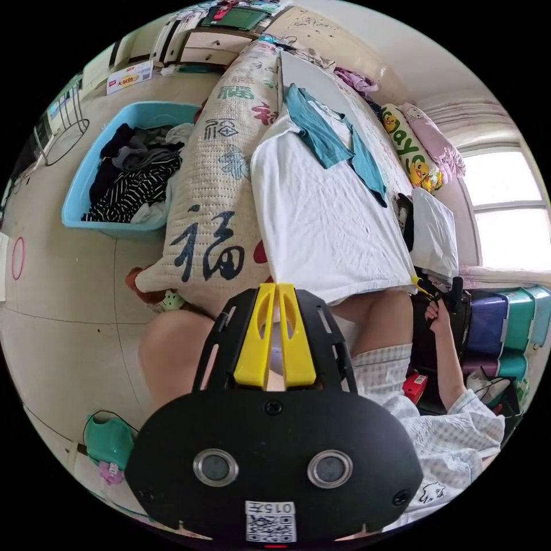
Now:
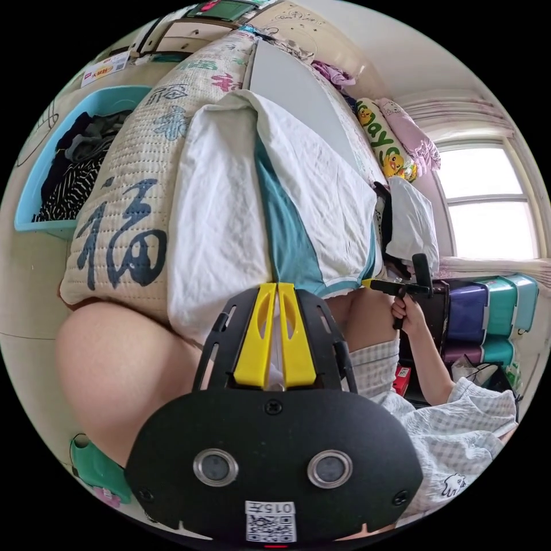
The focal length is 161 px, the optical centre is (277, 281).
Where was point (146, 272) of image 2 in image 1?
[231, 272]
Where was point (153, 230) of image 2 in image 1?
[235, 246]
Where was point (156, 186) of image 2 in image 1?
[234, 216]
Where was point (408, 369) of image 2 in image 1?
[425, 377]
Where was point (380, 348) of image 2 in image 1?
[393, 350]
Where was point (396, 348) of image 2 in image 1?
[408, 351]
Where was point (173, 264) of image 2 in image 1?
[248, 268]
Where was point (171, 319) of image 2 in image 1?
hidden
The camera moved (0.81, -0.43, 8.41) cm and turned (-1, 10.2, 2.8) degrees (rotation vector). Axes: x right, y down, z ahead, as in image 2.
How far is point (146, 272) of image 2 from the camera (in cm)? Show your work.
Match in image 1: (231, 272)
Lens distortion: too large to triangulate
Depth by eye ≈ 10.0 cm
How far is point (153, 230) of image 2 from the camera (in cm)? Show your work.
Match in image 1: (235, 246)
Lens distortion: too large to triangulate
Depth by eye ≈ 10.0 cm
